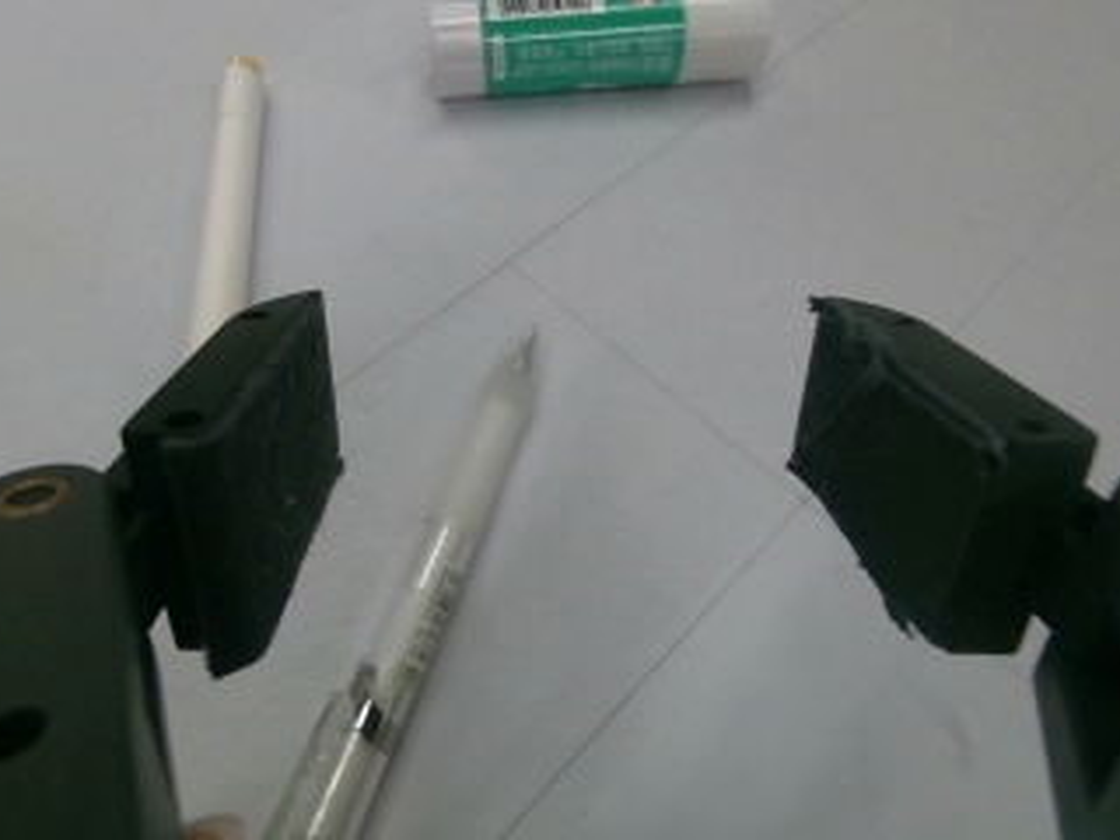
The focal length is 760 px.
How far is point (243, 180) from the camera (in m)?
0.200
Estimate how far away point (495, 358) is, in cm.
18.2
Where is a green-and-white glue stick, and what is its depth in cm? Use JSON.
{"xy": [600, 47], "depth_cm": 21.0}
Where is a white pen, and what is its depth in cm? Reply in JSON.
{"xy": [229, 197], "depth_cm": 19.6}
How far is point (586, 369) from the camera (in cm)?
18.1
